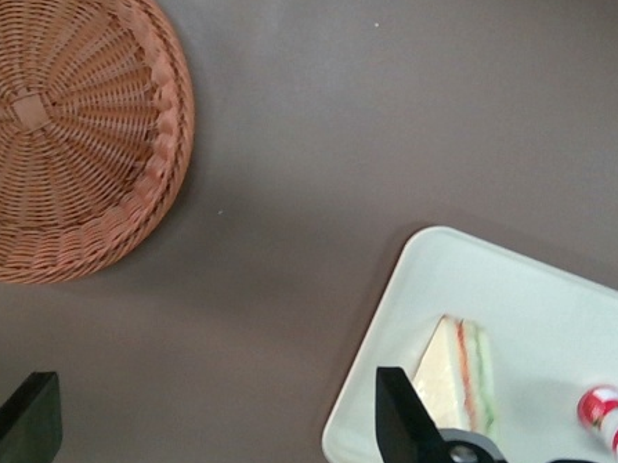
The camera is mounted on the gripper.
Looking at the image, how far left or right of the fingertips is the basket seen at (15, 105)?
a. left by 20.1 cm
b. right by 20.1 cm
a.
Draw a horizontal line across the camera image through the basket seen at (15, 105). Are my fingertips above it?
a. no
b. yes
a.
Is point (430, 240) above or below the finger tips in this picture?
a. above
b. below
a.
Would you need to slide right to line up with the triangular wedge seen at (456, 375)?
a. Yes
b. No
a.
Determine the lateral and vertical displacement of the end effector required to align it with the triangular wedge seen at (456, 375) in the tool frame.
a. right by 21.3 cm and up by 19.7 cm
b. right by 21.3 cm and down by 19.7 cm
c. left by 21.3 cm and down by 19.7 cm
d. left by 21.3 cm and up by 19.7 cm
b.
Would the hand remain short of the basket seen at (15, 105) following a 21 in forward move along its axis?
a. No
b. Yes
a.
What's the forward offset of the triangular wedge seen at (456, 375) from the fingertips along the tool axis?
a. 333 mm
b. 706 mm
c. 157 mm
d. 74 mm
a.
